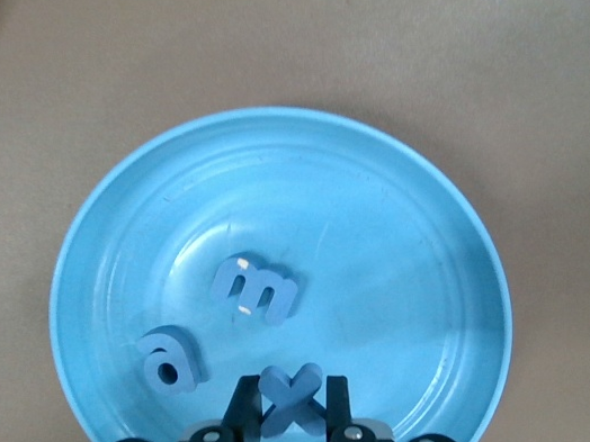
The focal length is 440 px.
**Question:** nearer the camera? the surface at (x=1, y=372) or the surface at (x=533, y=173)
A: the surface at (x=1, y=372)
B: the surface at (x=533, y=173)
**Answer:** B

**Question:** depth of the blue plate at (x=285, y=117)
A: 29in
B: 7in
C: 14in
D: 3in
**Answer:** B

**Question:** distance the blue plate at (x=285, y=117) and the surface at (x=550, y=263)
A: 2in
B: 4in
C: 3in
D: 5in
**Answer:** D

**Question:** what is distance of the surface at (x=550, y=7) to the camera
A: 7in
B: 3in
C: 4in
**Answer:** A

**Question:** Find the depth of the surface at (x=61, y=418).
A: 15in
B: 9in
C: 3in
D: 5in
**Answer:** B

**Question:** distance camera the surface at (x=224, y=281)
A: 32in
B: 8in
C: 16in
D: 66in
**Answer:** B

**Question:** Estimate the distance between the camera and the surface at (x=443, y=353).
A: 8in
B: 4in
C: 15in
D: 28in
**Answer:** A

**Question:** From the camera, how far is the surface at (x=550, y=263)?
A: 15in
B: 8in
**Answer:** B

